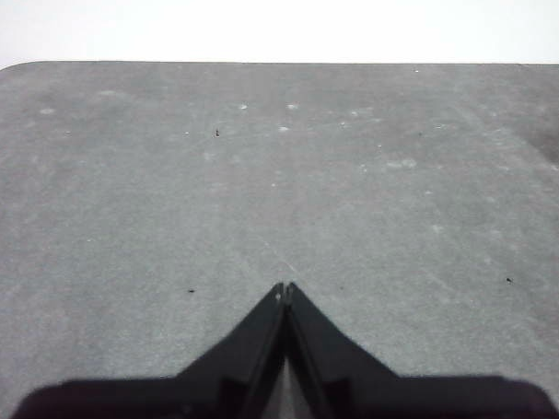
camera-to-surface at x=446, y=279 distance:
28.7 cm.
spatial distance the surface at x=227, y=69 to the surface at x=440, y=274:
49.6 cm.
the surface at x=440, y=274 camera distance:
29.0 cm.
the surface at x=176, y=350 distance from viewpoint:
23.6 cm.
